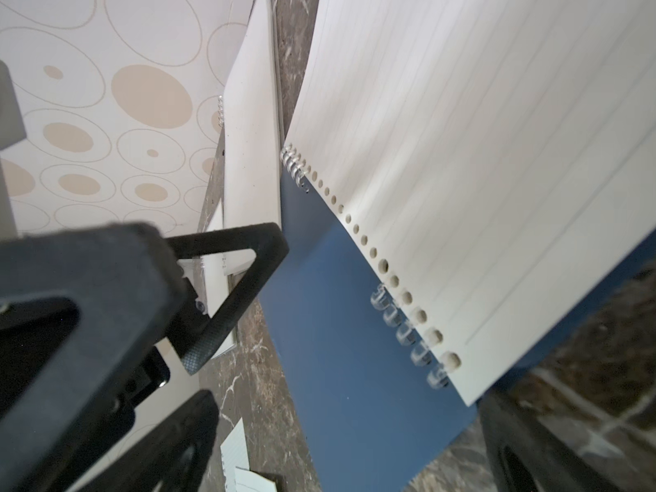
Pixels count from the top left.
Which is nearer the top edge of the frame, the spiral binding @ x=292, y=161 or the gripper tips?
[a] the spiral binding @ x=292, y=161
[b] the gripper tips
a

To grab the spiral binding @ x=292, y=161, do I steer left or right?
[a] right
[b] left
b

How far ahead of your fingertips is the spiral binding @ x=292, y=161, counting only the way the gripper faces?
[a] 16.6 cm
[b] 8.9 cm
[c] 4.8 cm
a

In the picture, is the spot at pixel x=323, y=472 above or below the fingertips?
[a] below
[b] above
a

